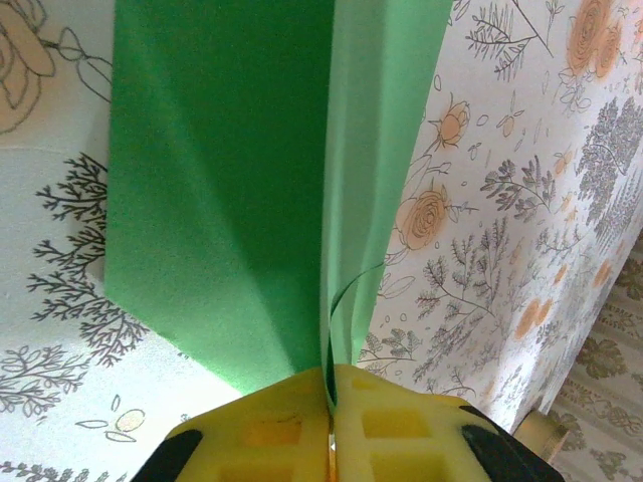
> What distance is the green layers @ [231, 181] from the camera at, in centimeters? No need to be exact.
9 centimeters
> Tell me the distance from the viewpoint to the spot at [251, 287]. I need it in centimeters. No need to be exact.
11 centimeters
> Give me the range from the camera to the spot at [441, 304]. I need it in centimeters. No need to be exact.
21 centimeters
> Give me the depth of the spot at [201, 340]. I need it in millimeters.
107 millimeters
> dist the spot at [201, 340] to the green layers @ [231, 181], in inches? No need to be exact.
2 inches
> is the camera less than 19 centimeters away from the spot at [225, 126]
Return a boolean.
True
